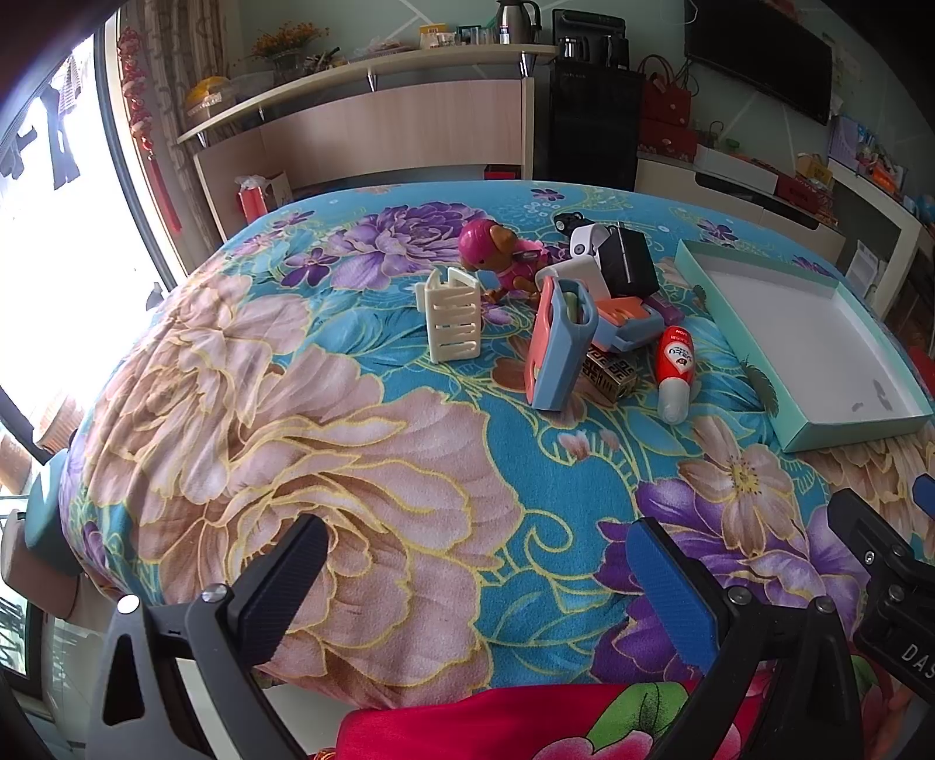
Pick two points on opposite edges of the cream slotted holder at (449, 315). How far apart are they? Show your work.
Physical size ≈ 3.2 cm
Edges: (425, 317), (481, 309)
Size in the image = √((481 - 425)² + (317 - 309)²) = 57 px
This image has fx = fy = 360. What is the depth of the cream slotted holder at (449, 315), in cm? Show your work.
Distance = focal length · physical size / size in the image = 360 · 3.2 / 57 = 20.2 cm
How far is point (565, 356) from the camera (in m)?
0.16
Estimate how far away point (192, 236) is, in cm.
100.6
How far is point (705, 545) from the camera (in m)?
0.14
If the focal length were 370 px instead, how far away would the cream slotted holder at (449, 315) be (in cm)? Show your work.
Distance = focal length · physical size / size in the image = 370 · 3.2 / 57 = 20.8 cm
